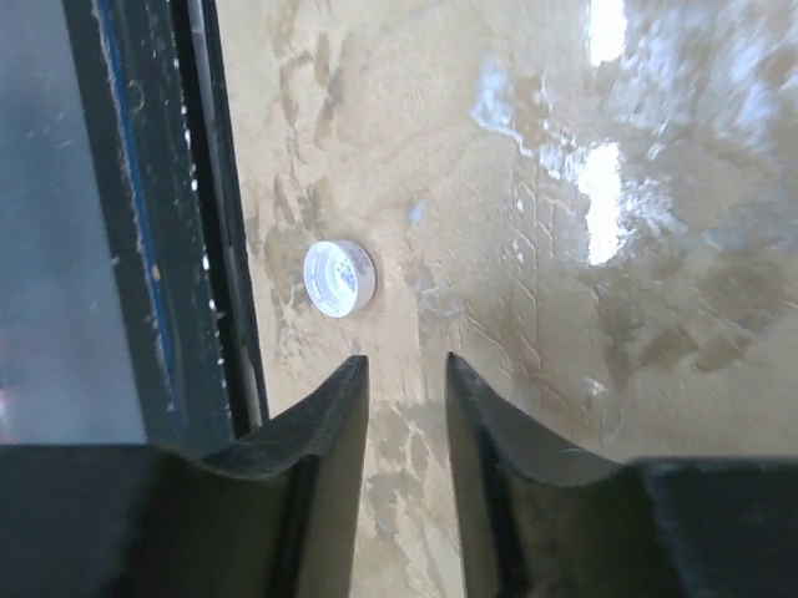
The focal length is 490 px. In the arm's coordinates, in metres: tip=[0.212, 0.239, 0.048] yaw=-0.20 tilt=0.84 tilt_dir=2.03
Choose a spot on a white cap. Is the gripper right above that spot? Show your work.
White cap: at (339, 268)
Going straight down, the gripper lands at: (463, 334)
Offset right in the image ≈ -0.061 m
Offset up in the image ≈ 0.019 m
Image right, in the arm's axes = (cos(yaw), sin(yaw)) = (cos(-0.20), sin(-0.20)) = (0.980, -0.199)
Image up, in the arm's axes = (-sin(yaw), cos(yaw)) = (0.199, 0.980)
Move = offset right × image right + offset up × image up = -0.061 × (0.980, -0.199) + 0.019 × (0.199, 0.980) = (-0.056, 0.031) m
Goal = tip + move = (0.212, 0.239) + (-0.056, 0.031) = (0.156, 0.270) m
Length of the move = √((-0.056)² + 0.031²) = 0.064 m
Lined up (within 0.02 m)? 0.064 ≥ 0.02, so no
